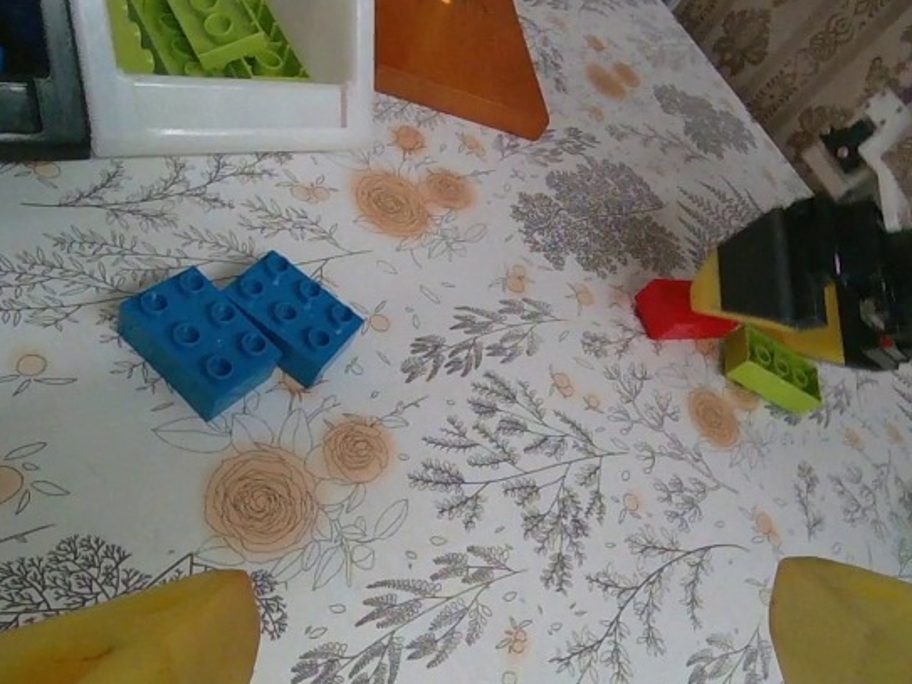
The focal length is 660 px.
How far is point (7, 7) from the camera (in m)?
0.24
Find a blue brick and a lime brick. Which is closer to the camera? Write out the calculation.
Blue brick: at (180, 323), depth: about 22.7 cm
Lime brick: at (758, 363), depth: about 39.6 cm
Depths: 22.7 < 39.6
Answer: blue brick
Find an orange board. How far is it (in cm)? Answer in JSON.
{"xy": [452, 57], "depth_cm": 41.1}
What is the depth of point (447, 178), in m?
0.38
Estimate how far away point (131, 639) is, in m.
0.07
